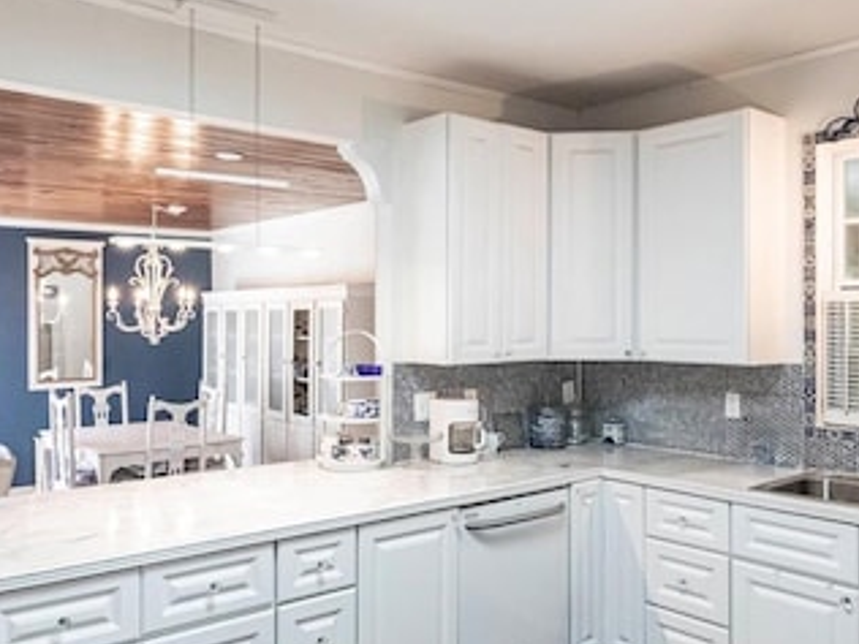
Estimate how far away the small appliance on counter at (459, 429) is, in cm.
358.4
